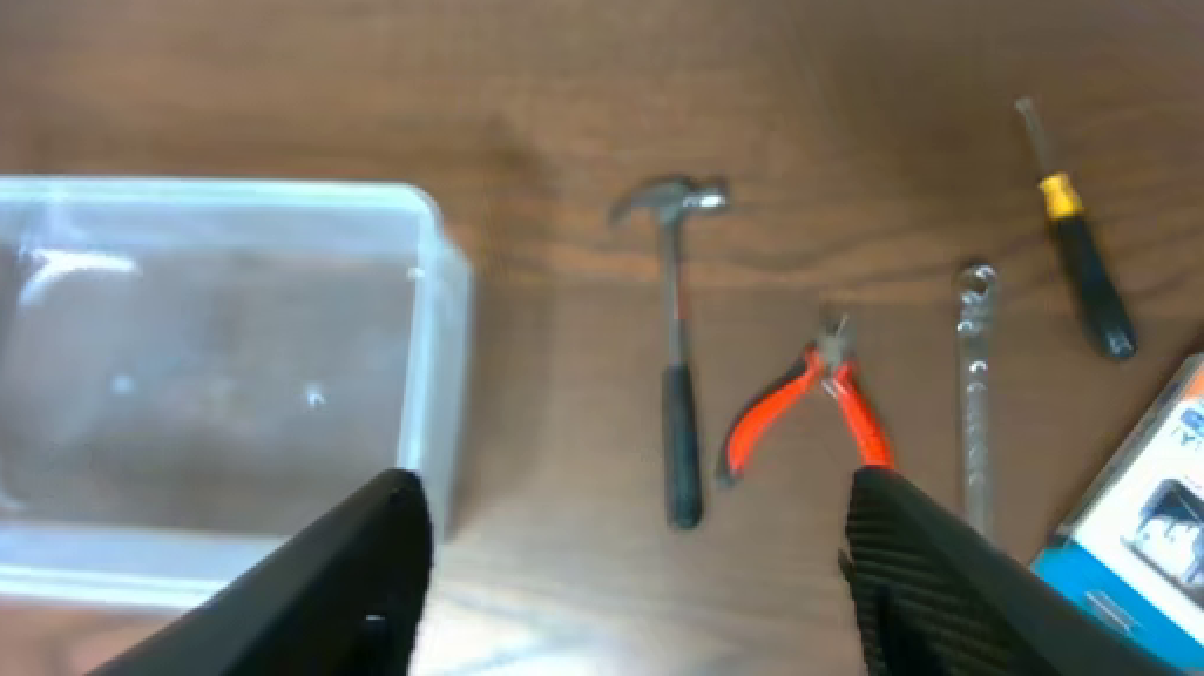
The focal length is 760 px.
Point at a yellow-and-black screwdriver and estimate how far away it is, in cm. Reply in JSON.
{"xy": [1104, 313], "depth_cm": 38.2}
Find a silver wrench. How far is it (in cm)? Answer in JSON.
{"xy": [977, 275], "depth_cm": 40.7}
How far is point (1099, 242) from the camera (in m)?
0.41
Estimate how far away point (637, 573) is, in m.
0.39
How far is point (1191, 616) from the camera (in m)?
0.34
